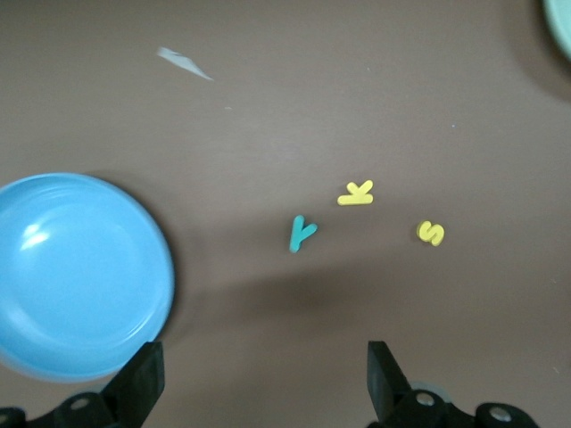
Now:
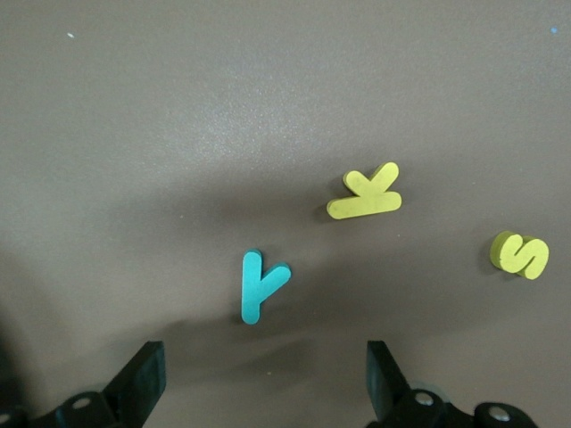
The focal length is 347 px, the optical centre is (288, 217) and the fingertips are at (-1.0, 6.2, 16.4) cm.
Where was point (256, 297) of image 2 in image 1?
[298, 239]
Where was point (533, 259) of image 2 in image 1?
[435, 235]
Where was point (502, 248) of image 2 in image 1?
[421, 228]
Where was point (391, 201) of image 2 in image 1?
[368, 199]
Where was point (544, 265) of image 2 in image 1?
[442, 238]
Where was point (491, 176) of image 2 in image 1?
[417, 191]
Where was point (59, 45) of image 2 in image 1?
[222, 112]
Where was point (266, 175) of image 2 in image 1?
[309, 181]
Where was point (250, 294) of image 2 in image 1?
[295, 237]
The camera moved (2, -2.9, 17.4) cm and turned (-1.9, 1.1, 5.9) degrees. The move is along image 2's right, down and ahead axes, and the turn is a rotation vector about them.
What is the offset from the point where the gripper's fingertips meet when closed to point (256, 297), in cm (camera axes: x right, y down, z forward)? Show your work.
Match in image 1: (298, 239)
Lens distortion: small
Corrected for the turn = (298, 239) rotated by (1.9, -1.1, -5.9) degrees = (293, 227)
Parallax in y = 227 - 297 = -70 px
Pixels from centre = 227 - 217 = 10 px
Depth = (focal length * move down - pixels from centre * move ahead) / parallax = (347 * (-2.9) - 10 * 17.4) / (-70) = (-1006.3 - 174) / (-70) = -1180.3 / (-70) = 16.9 cm
Right of the camera = (x - centre x) * depth / focal length = (256 - 288) * 16.9 / 347 = -1.6 cm
Down from the camera = (y - centre y) * depth / focal length = (297 - 217) * 16.9 / 347 = 3.9 cm
From the fingertips = (right, down, depth) - fingertips = (-1.6, 3.9, 16.9) - (-1.0, 6.2, 16.4) = (-0.6, -2.3, 0.5) cm
Would the fingertips close on that exact spot? no
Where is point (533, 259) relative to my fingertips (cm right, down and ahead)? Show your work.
Match in image 1: (435, 235)
Lens distortion: small
Corrected for the turn = (435, 235) rotated by (1.9, -1.1, -5.9) degrees = (428, 209)
Parallax in x = 428 - 533 = -105 px
Pixels from centre = 428 - 288 = 140 px
Depth = (focal length * move right - pixels from centre * move ahead) / parallax = (347 * 2 - 140 * 17.4) / (-105) = (694 - 2436) / (-105) = -1742 / (-105) = 16.6 cm
Right of the camera = (x - centre x) * depth / focal length = (533 - 288) * 16.6 / 347 = 11.7 cm
Down from the camera = (y - centre y) * depth / focal length = (259 - 217) * 16.6 / 347 = 2.0 cm
From the fingertips = (right, down, depth) - fingertips = (11.7, 2.0, 16.6) - (-1.0, 6.2, 16.4) = (12.7, -4.2, 0.2) cm
Would the fingertips close on that exact spot? no
